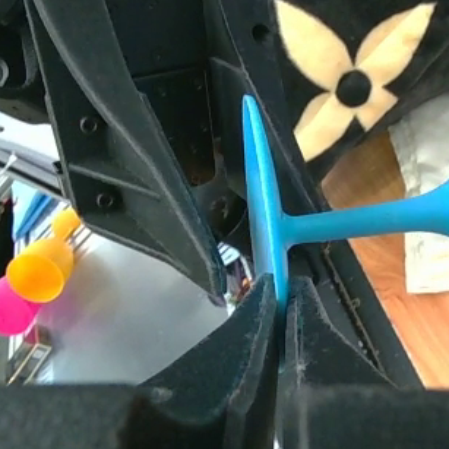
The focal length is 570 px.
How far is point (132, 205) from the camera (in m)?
0.206
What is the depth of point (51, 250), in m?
0.889
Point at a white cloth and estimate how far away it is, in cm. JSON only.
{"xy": [433, 142], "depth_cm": 50.5}
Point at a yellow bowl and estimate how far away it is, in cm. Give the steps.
Pixel: (40, 271)
Endpoints: (16, 293), (70, 248)
Apparent span = sqrt((70 - 16)^2 + (293 - 248)^2) = 70 px
Real span ≈ 10.4 cm
Depth = focal length * real span / apparent span = 570 * 10.4 / 70 = 84.7 cm
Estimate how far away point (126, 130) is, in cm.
17.2
